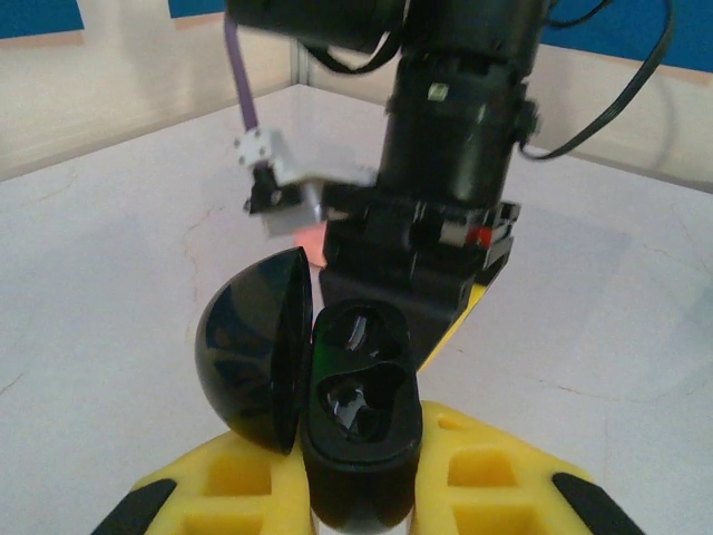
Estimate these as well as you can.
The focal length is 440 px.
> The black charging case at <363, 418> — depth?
Approx. 7.6cm
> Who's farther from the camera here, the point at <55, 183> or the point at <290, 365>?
The point at <55, 183>
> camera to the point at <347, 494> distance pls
Approx. 6.5cm
